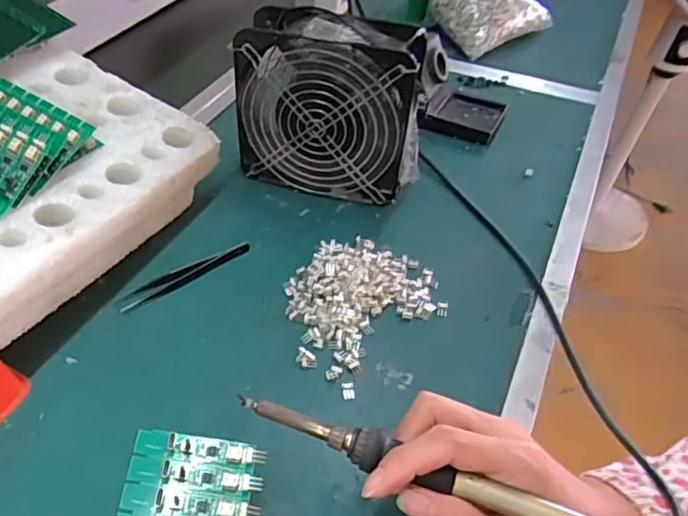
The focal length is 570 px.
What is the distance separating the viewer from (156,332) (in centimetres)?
40.7

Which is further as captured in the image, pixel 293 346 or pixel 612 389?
pixel 612 389

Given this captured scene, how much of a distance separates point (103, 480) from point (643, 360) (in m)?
1.471

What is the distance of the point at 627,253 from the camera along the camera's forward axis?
1.645 meters

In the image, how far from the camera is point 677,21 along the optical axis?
1356 millimetres

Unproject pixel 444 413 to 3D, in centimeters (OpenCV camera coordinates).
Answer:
(5.2, 8.3, 31.4)

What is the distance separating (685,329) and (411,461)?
4.911ft

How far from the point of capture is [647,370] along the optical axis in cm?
151.2

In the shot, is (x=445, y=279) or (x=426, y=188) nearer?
(x=445, y=279)

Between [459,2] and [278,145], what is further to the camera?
[459,2]

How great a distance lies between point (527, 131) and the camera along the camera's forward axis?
63.5 cm

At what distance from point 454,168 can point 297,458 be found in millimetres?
341

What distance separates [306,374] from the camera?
0.402 metres

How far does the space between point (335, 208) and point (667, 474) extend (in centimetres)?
31.1

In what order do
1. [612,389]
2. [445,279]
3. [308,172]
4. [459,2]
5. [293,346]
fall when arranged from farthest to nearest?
[612,389] → [459,2] → [308,172] → [445,279] → [293,346]

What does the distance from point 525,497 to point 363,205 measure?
0.302 m

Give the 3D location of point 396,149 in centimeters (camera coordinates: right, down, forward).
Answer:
(4.3, -9.3, 49.4)

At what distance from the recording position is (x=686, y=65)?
4.586ft

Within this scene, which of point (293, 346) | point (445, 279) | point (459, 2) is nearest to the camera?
point (293, 346)

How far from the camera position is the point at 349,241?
1.604 ft

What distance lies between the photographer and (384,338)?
0.428m

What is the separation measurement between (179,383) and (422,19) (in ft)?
2.218

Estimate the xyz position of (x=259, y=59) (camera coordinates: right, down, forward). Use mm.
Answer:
(-69, -160, 455)
